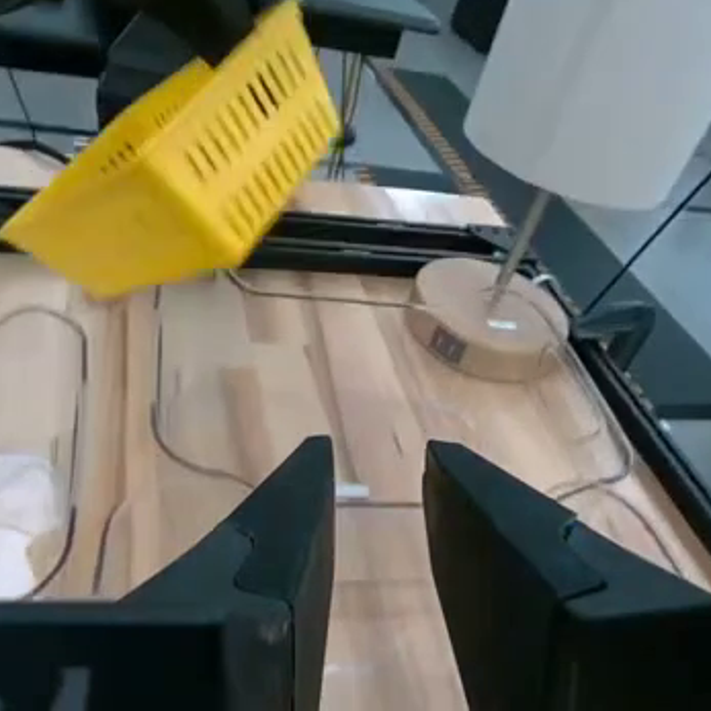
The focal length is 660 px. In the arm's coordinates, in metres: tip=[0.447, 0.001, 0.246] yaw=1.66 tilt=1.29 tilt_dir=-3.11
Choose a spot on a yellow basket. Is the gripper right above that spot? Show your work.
Yellow basket: pixel (156, 212)
Going straight down, the gripper lands: below the image
Error right in the image ≈ -0.065 m
Error up in the image ≈ 0.148 m
Image right, in the arm's axes = (cos(yaw), sin(yaw)) = (cos(1.66), sin(1.66)) = (-0.089, 0.996)
Image up, in the arm's axes = (-sin(yaw), cos(yaw)) = (-0.996, -0.089)
Move = error right × image right + error up × image up = -0.065 × (-0.089, 0.996) + 0.148 × (-0.996, -0.089) = (-0.142, -0.078) m
New position = tip + move = (0.447, 0.001) + (-0.142, -0.078) = (0.305, -0.077) m
Length of the move = √((-0.142)² + (-0.078)²) = 0.162 m
Lined up (within 0.02 m)? 0.162 ≥ 0.02, so no
